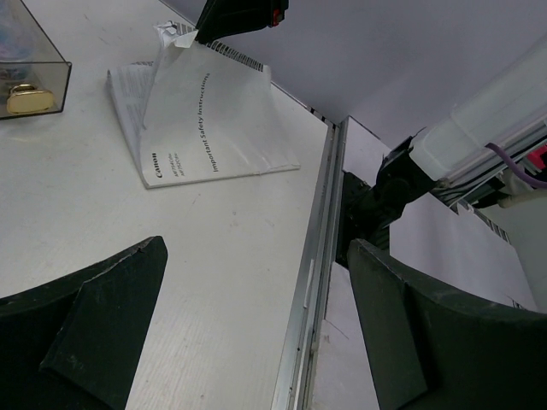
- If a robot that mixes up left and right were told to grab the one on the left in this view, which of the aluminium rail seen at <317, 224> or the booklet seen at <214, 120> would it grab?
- the aluminium rail
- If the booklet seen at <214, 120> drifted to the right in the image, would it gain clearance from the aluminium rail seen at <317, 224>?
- no
